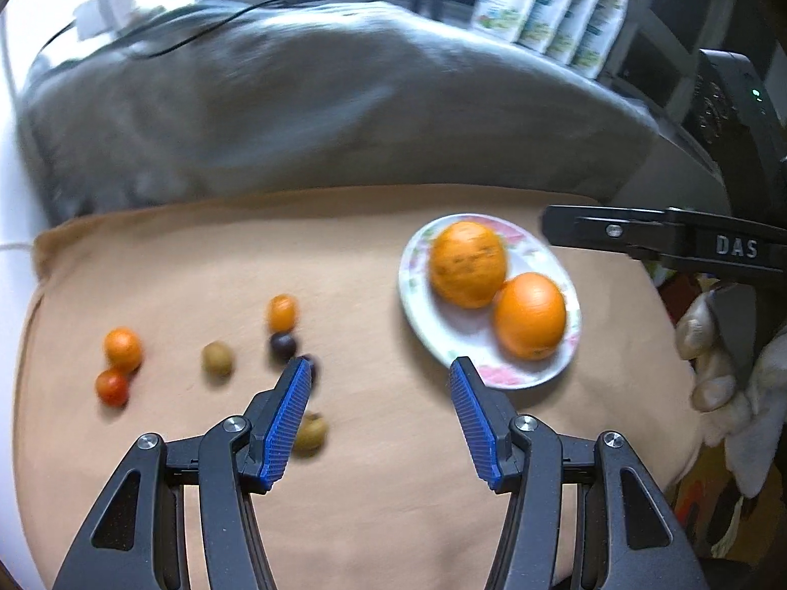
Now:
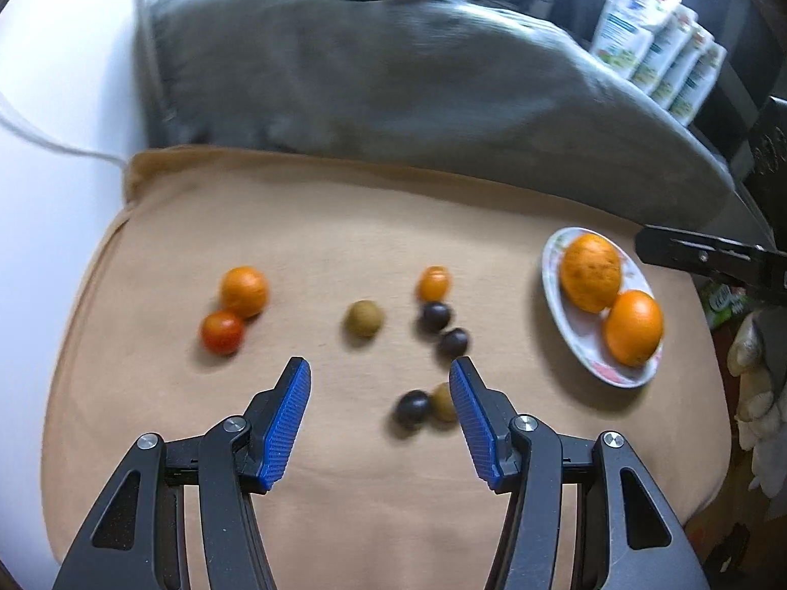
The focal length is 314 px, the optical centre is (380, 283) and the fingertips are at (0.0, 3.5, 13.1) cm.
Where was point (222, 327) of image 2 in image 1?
[109, 385]
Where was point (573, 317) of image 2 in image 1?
[456, 316]
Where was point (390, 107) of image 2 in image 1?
[221, 142]
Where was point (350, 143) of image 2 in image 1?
[200, 185]
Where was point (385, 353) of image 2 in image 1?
[243, 388]
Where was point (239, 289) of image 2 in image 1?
[115, 349]
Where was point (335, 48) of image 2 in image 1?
[161, 102]
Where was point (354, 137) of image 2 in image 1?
[201, 179]
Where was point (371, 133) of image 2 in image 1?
[214, 172]
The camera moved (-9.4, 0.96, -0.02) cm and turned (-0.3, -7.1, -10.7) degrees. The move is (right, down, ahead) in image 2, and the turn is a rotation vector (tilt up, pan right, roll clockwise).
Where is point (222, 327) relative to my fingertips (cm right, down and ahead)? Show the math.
Match in image 1: (109, 385)
Lens distortion: too large to triangulate
Estimated depth ≈ 18.9 cm
Right of the camera ≈ -10.5 cm
Down from the camera ≈ 2.9 cm
From the fingertips = (right, down, depth) − fingertips = (-10.5, 2.9, 18.9) − (0.0, 3.5, 13.1) = (-10.5, -0.6, 5.8) cm
Between the fingers? no
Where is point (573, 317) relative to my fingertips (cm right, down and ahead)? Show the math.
Match in image 1: (456, 316)
Lens distortion: too large to triangulate
Estimated depth ≈ 25.8 cm
Right of the camera ≈ 18.6 cm
Down from the camera ≈ 3.2 cm
From the fingertips = (right, down, depth) − fingertips = (18.6, 3.2, 25.8) − (0.0, 3.5, 13.1) = (18.6, -0.3, 12.7) cm
Between the fingers? no
